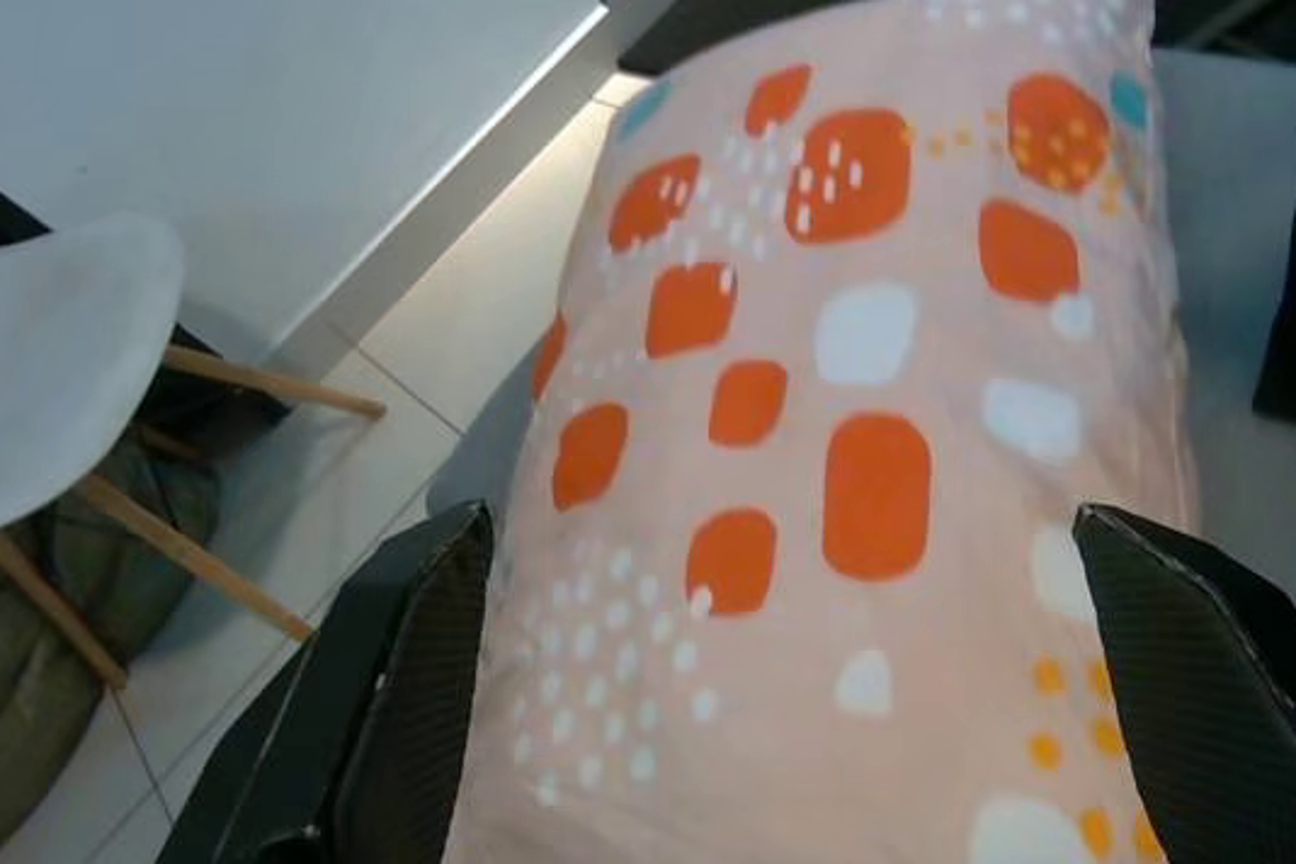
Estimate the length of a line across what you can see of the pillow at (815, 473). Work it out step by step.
True span ≈ 27.9 cm
Endpoints: (518, 473), (1188, 473)
Span in pixels = 1188 − 518 = 670 px
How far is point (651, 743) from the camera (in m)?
0.340
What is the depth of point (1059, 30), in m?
0.449
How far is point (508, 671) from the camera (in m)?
0.383
